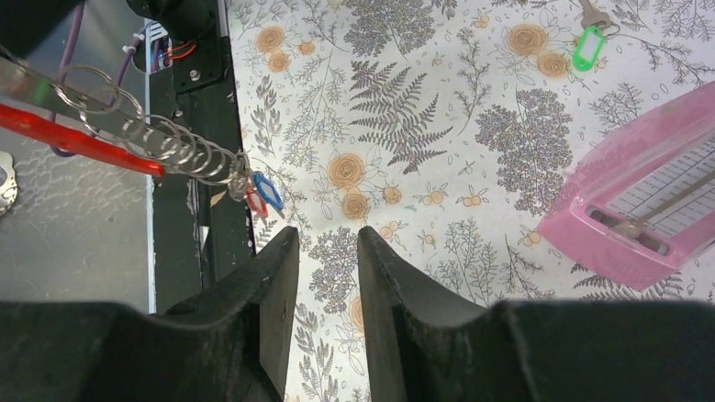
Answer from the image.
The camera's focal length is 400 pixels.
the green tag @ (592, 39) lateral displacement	right by 0.268 meters
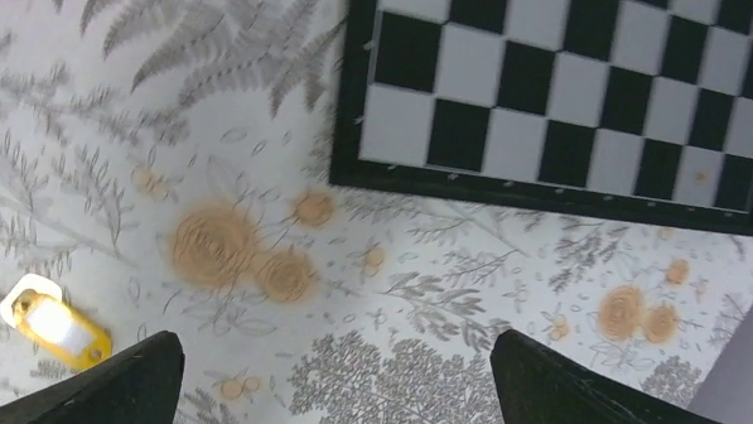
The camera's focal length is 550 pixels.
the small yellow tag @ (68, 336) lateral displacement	left by 0.130 meters
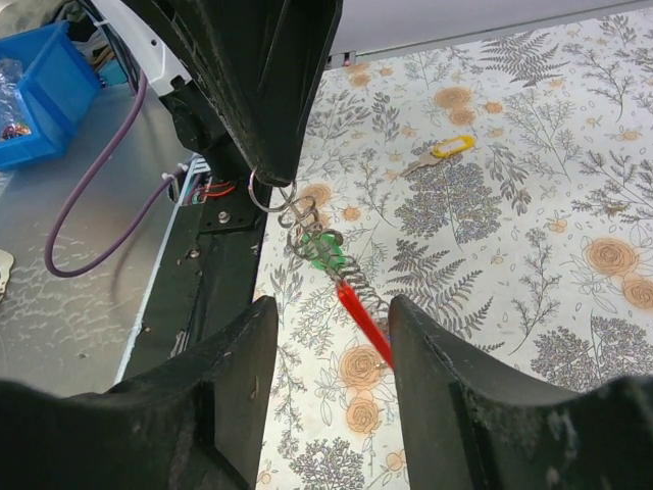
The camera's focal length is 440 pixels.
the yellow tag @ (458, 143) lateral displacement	right by 0.143 meters
